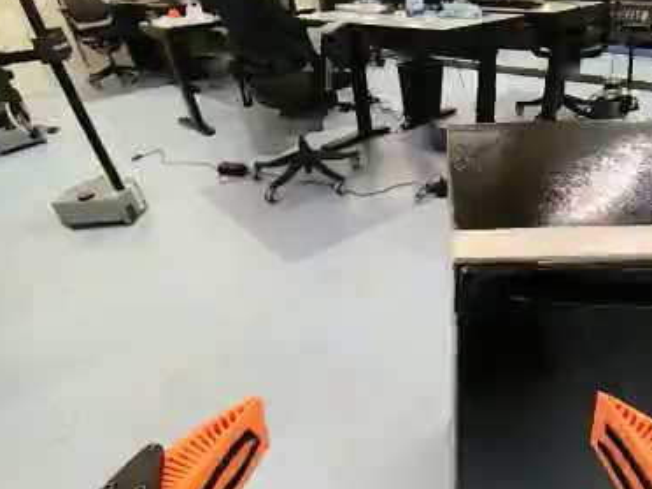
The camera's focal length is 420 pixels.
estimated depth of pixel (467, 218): 1.4ft.
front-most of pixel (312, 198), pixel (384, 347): Pixel (384, 347).
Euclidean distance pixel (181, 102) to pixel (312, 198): 10.3ft.
